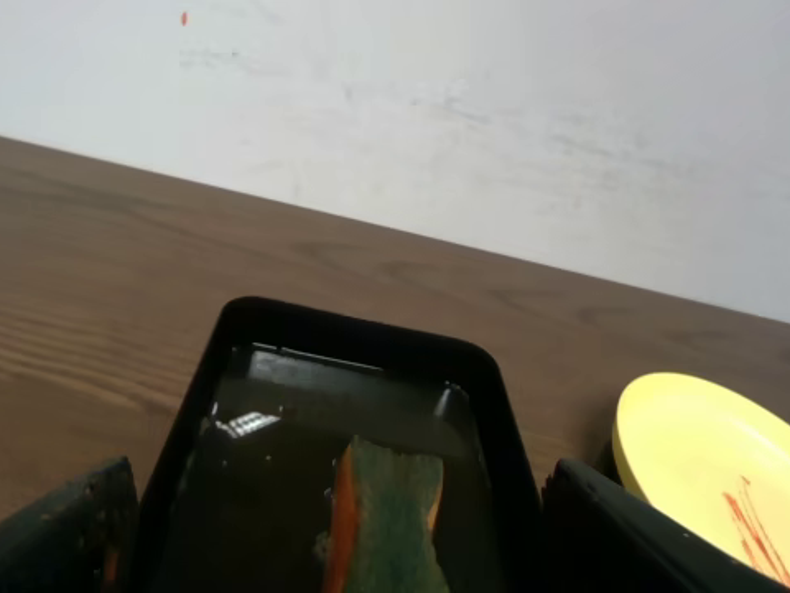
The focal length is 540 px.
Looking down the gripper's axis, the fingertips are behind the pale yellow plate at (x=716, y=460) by 19.8 cm.
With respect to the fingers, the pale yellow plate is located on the right.
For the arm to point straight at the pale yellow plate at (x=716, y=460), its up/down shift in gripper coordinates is 18.0 cm down.
